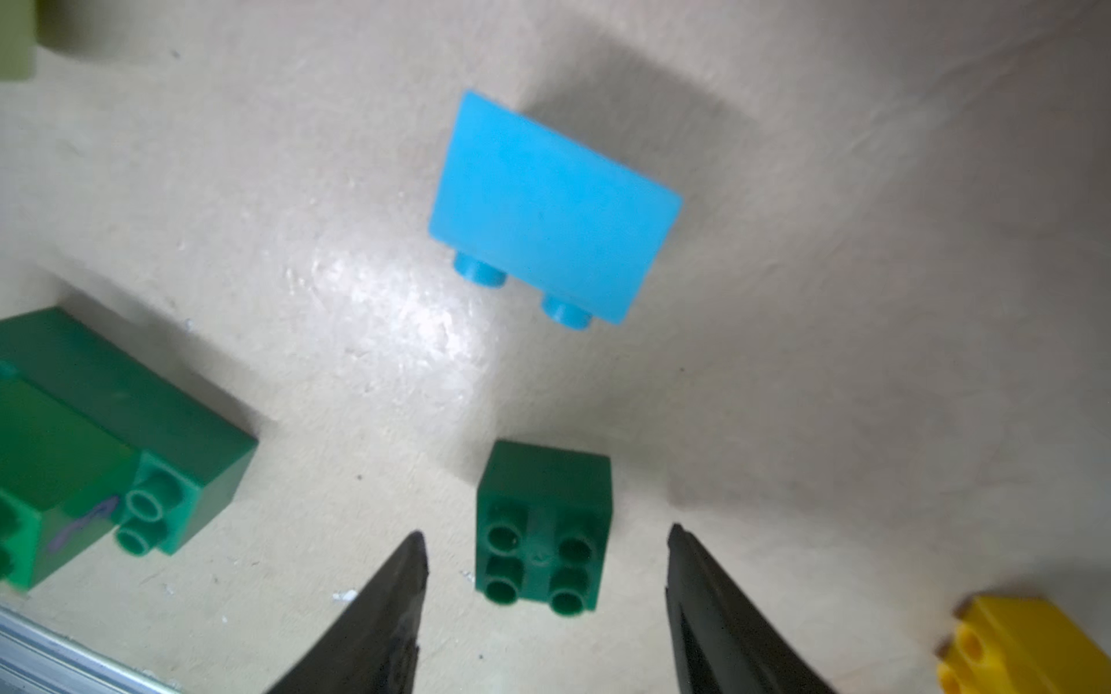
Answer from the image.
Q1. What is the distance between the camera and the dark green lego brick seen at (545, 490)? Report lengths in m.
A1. Close to 0.093 m.

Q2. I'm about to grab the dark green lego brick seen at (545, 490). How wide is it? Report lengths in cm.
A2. It measures about 3.1 cm.

